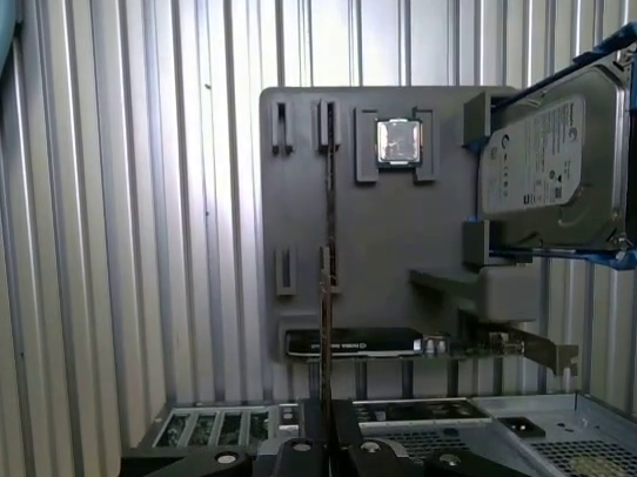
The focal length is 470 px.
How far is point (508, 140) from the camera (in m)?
0.318
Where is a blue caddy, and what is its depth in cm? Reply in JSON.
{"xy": [636, 37], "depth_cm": 21.7}
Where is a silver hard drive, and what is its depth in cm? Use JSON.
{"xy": [550, 163], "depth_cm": 27.6}
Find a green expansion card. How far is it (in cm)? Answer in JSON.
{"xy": [490, 344], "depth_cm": 31.8}
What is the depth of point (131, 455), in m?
0.249
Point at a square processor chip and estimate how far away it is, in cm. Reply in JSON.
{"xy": [400, 142], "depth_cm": 35.0}
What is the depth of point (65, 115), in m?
0.355
